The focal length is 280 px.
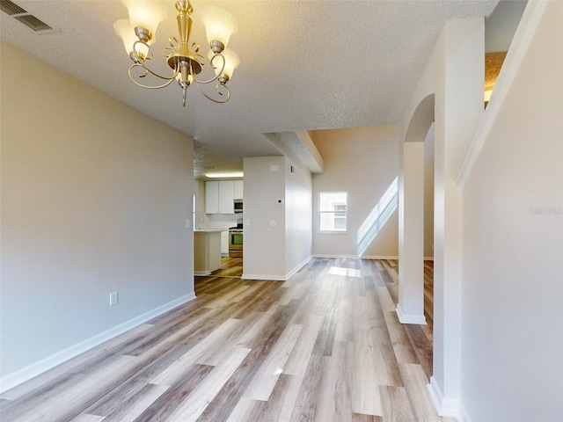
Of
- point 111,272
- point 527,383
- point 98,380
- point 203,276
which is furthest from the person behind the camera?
point 203,276

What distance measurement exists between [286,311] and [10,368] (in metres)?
2.47

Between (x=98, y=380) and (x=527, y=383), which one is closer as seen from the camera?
(x=527, y=383)

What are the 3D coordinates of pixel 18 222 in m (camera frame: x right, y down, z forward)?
(-1.83, 0.08, 1.95)

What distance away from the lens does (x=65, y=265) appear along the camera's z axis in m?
2.27

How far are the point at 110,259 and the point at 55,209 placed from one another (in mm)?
695

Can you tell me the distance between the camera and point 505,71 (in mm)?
1173

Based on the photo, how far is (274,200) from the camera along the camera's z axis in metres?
5.27

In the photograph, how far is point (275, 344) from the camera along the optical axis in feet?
8.39

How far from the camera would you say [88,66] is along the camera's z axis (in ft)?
7.12

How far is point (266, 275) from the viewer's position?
5.30 metres

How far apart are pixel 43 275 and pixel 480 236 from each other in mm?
2899

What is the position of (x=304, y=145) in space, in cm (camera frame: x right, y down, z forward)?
(42, -118, 504)

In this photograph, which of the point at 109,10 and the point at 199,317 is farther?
the point at 199,317

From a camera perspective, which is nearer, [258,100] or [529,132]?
[529,132]

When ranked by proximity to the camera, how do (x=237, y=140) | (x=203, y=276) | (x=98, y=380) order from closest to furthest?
(x=98, y=380) → (x=237, y=140) → (x=203, y=276)

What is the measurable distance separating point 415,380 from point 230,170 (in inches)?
229

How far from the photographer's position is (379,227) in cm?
798

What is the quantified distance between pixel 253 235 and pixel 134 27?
14.0 ft

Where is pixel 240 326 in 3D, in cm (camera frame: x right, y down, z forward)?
(-43, 123, 297)

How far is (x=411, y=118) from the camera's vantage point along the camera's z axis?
2604 mm

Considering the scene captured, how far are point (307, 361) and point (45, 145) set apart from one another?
8.66ft

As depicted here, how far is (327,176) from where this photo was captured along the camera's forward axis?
27.2 feet
